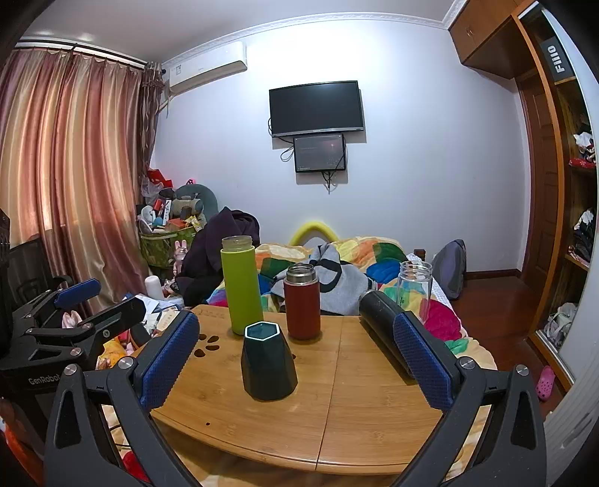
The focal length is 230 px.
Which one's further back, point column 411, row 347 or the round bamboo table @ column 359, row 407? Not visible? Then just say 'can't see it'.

The round bamboo table @ column 359, row 407.

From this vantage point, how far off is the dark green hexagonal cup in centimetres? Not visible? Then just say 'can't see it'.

24.7 centimeters.

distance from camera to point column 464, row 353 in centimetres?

39.3 centimeters.

